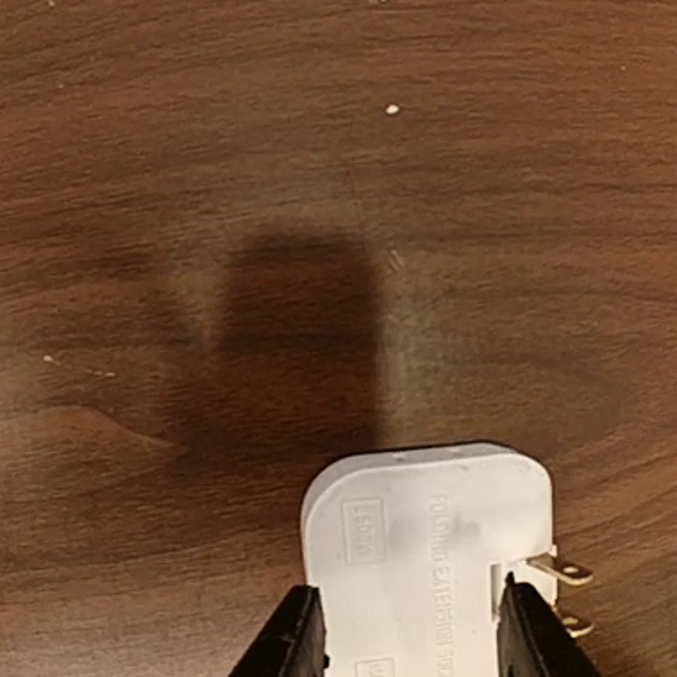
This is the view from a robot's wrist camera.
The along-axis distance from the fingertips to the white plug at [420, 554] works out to 2.4 centimetres.
